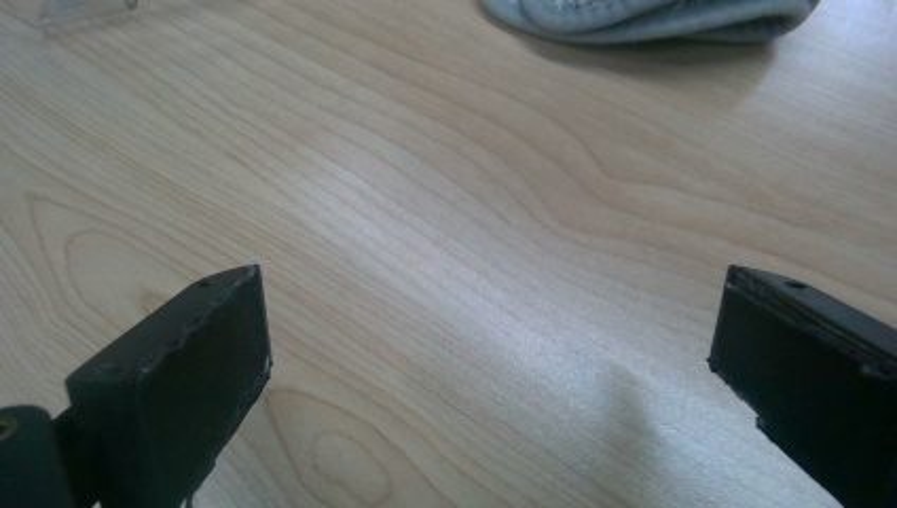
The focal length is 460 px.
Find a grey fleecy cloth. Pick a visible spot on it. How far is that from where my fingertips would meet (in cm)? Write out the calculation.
Where the fingertips would meet: pixel (484, 280), depth ~ 11.2 cm
Grey fleecy cloth: pixel (580, 22), depth ~ 16.9 cm
Ahead = object depth - fingertip depth = 16.9 - 11.2 = 5.7 cm
Right of the fingertips ~ 4.0 cm
Down from the fingertips ~ -9.2 cm
Distance = sqrt(ahead**2 + right**2 + down**2) = sqrt(5.7**2 + 4.0**2 + (-9.2)**2) = 11.5 cm
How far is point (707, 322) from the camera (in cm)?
13.1
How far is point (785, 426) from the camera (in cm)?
7.3
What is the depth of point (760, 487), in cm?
11.2
